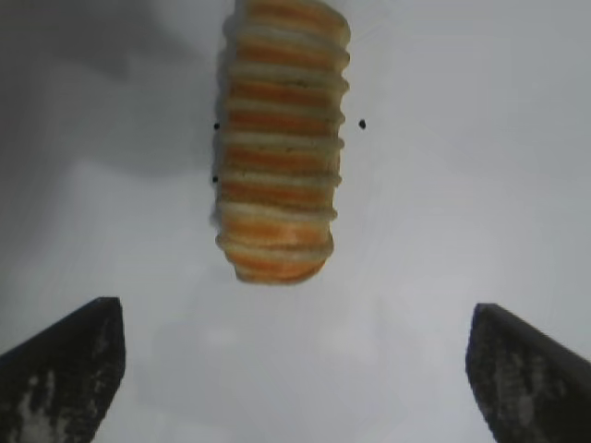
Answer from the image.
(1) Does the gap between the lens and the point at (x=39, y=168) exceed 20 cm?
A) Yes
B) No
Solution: A
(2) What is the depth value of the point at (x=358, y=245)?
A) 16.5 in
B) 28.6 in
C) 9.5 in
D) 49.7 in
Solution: C
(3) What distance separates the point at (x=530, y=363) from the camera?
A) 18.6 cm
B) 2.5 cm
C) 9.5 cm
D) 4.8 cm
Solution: C
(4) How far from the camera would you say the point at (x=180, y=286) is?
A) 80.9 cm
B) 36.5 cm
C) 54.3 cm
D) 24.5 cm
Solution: D
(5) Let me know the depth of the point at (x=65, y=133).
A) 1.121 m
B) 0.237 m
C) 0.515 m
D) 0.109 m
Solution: B
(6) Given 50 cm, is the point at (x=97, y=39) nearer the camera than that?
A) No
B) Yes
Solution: B
